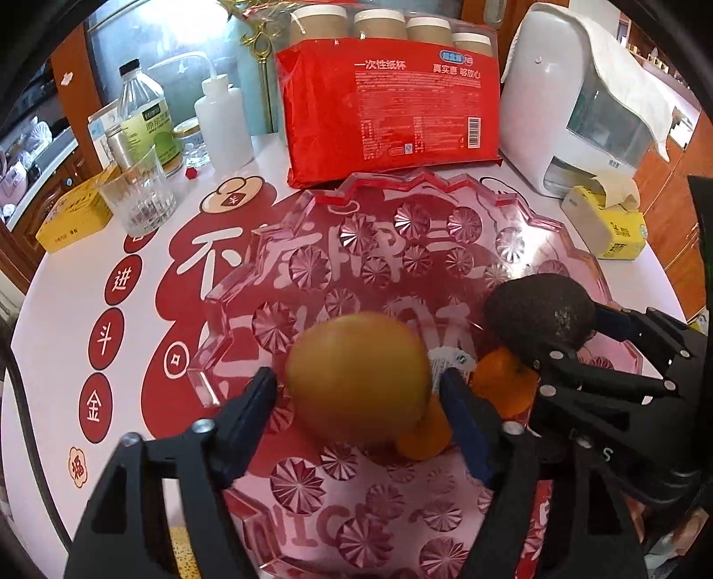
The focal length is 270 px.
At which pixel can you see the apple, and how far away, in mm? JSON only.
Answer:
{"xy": [357, 379], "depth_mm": 97}

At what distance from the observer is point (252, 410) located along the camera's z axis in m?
0.08

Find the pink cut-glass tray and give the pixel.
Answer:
(401, 223)

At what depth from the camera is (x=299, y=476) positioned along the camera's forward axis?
10.7cm

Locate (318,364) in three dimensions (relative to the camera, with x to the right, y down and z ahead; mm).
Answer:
(-14, 23, 99)

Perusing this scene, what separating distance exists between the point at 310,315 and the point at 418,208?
109mm

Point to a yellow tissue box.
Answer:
(615, 223)

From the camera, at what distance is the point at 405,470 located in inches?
5.67

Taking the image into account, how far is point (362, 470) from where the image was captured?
0.14 meters

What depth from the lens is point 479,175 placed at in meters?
0.31

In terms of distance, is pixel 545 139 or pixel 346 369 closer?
pixel 346 369

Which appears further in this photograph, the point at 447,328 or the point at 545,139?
the point at 545,139

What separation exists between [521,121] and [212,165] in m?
0.42

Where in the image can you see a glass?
(134, 196)

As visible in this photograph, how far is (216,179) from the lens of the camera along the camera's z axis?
0.947ft

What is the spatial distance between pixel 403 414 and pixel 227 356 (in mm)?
81

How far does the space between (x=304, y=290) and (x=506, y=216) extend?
0.531ft

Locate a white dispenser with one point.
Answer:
(579, 103)

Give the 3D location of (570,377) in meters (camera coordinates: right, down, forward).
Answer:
(0.092, 0.032, 0.087)

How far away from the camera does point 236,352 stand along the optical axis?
11.9 cm

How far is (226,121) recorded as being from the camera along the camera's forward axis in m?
0.25

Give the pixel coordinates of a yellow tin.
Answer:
[74, 214]
